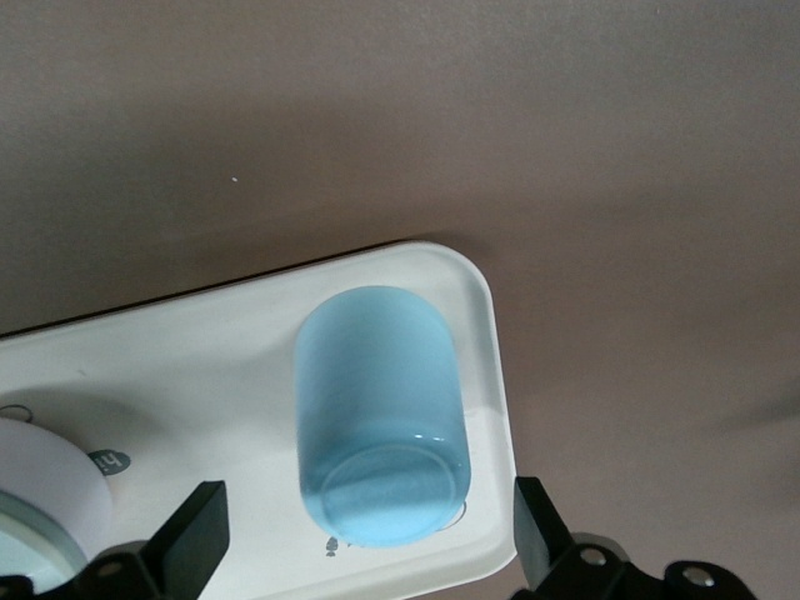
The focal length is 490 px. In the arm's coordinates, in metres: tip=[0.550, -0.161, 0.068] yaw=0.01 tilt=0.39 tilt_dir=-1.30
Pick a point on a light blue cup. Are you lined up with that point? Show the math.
Light blue cup: at (381, 436)
Spot straight below the gripper: (373, 488)
Error right in the picture: about 0.003 m
Error up in the picture: about 0.029 m
Picture right, in the arm's axes = (cos(yaw), sin(yaw)) = (cos(0.01), sin(0.01)) = (1.000, 0.010)
Picture up, in the arm's axes = (-sin(yaw), cos(yaw)) = (-0.010, 1.000)
Move = error right * picture right + error up * picture up = 0.003 * (1.000, 0.010) + 0.029 * (-0.010, 1.000) = (0.003, 0.029) m
Goal = tip + move = (0.550, -0.161) + (0.003, 0.029) = (0.553, -0.132) m
Distance to move = sqrt(0.003^2 + 0.029^2) = 0.029 m
Lined up (within 0.02 m)? 0.029 >= 0.02, so no
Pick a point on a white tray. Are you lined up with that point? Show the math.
White tray: at (176, 384)
Spot straight below the gripper: (373, 488)
Error right in the picture: about -0.088 m
Error up in the picture: about -0.002 m
Picture right, in the arm's axes = (cos(yaw), sin(yaw)) = (cos(0.01), sin(0.01)) = (1.000, 0.010)
Picture up, in the arm's axes = (-sin(yaw), cos(yaw)) = (-0.010, 1.000)
Move = error right * picture right + error up * picture up = -0.088 * (1.000, 0.010) + (-0.002) * (-0.010, 1.000) = (-0.088, -0.003) m
Goal = tip + move = (0.550, -0.161) + (-0.088, -0.003) = (0.462, -0.164) m
Distance to move = sqrt((-0.088)^2 + (-0.003)^2) = 0.088 m
Lined up (within 0.02 m)? 0.088 >= 0.02, so no
